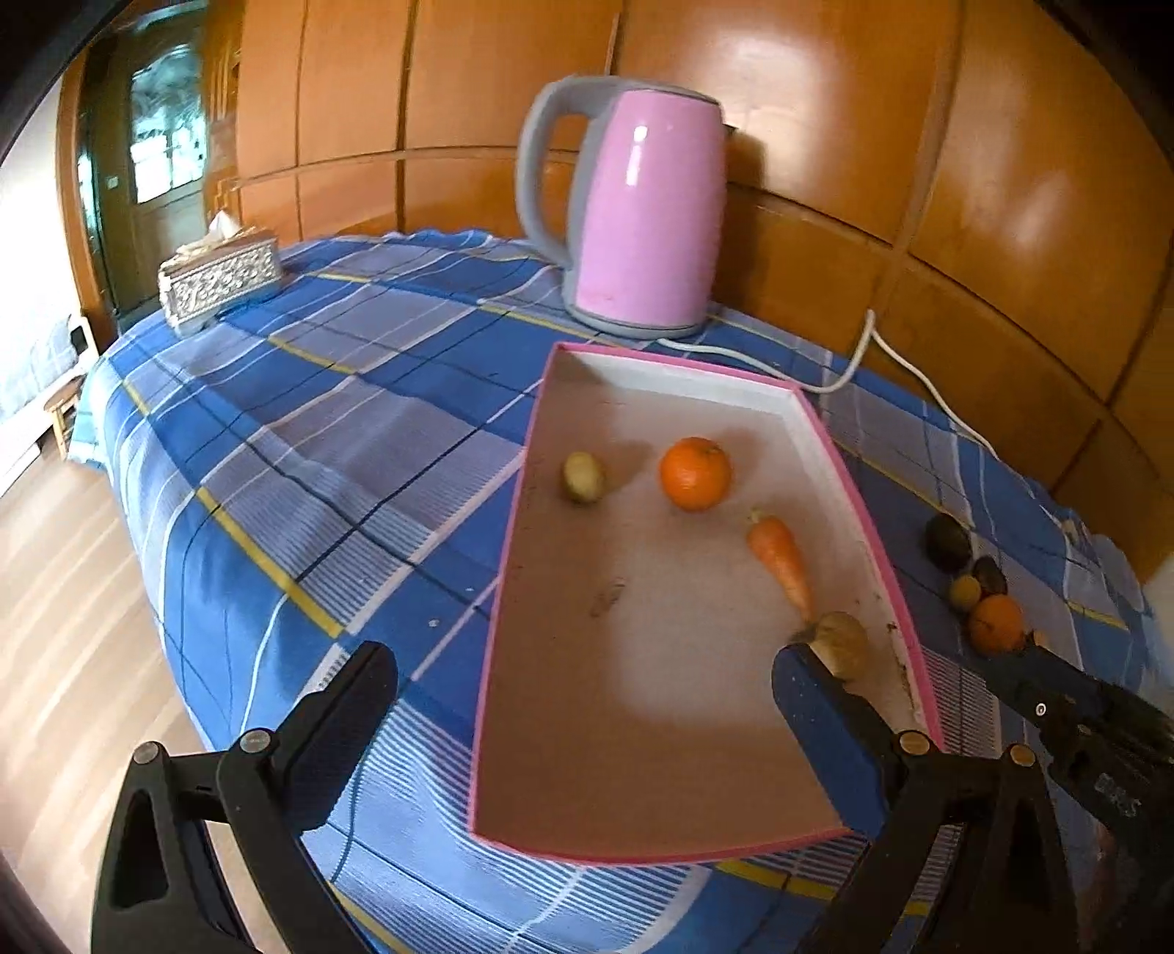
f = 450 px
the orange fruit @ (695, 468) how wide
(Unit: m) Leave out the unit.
0.037
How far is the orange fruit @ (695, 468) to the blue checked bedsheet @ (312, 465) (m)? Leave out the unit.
0.216
